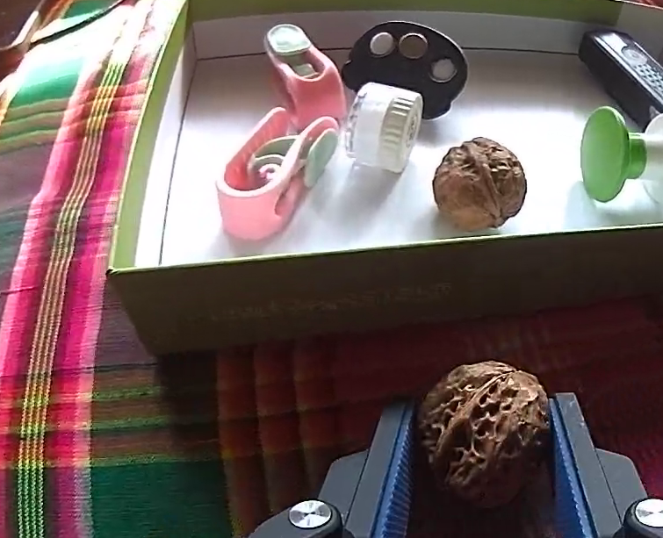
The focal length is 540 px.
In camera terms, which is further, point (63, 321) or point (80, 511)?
point (63, 321)

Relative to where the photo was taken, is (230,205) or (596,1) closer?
(230,205)

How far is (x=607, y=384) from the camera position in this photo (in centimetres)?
13.3

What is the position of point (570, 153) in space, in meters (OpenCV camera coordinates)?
(0.090, -0.046, 0.190)

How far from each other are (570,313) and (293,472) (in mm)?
91

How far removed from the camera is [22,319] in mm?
152

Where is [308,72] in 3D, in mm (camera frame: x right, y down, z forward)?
(-11, -71, 190)

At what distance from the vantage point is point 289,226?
16.7 cm

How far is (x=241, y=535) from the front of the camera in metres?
0.12

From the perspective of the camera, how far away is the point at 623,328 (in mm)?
144

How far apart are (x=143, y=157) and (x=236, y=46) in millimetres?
100

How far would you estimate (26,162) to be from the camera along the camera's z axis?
0.639ft

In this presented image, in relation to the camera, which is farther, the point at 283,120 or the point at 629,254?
the point at 283,120

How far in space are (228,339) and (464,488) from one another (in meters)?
0.07

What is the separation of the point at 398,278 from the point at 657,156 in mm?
106

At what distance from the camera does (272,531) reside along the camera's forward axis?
78mm

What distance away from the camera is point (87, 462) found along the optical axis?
125 millimetres
